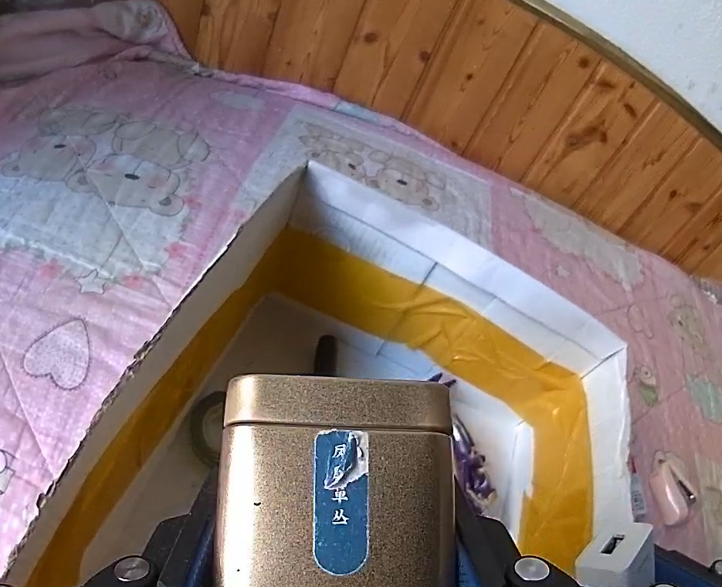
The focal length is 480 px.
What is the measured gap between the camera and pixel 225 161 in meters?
0.426

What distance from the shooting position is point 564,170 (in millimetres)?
593

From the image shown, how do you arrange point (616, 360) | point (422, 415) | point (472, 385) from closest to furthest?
point (422, 415) < point (616, 360) < point (472, 385)

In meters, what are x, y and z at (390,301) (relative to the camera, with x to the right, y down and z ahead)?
(0.018, 0.005, 0.300)

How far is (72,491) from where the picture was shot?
12.5 centimetres

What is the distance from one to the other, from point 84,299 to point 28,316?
0.137 ft

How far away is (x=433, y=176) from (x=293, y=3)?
0.261 m

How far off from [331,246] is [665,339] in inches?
18.92

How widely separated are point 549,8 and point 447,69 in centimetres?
14.8

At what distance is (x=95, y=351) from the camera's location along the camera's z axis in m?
0.269

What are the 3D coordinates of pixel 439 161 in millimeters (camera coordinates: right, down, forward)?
(96, -161, 557)

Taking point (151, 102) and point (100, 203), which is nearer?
point (100, 203)

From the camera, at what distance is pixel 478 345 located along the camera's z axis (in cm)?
30.0

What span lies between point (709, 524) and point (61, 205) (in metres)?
0.688

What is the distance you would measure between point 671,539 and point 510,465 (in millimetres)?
216

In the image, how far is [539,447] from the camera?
0.982 feet

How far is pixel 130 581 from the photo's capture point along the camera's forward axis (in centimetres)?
6.3

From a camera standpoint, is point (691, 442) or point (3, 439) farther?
point (691, 442)

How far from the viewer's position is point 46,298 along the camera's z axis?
0.901ft

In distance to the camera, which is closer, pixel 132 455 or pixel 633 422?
pixel 132 455

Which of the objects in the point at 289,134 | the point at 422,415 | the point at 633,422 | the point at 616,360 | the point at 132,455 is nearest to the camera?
the point at 422,415

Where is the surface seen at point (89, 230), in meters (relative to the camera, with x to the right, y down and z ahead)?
(-0.207, -0.054, 0.323)

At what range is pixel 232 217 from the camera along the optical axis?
0.384m
